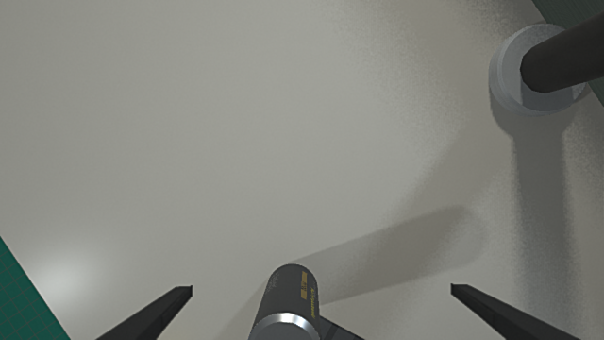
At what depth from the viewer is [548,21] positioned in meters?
0.544

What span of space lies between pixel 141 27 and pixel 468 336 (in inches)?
18.63

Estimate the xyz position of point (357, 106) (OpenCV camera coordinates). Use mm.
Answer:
(58, -67, 380)

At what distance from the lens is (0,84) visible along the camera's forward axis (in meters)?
0.387

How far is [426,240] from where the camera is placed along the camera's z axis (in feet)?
1.252

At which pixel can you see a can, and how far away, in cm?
(289, 306), 26.6 cm

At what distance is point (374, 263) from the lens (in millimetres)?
383

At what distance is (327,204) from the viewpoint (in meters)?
0.383

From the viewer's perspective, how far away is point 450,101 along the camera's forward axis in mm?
378

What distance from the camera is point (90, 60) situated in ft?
1.264

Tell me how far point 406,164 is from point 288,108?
5.39 inches

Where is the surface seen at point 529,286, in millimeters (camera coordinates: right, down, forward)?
(238, 122, 380)

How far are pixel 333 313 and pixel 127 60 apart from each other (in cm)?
34.3

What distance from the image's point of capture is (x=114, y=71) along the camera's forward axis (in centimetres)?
38.5

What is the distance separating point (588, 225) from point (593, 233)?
0.010 meters
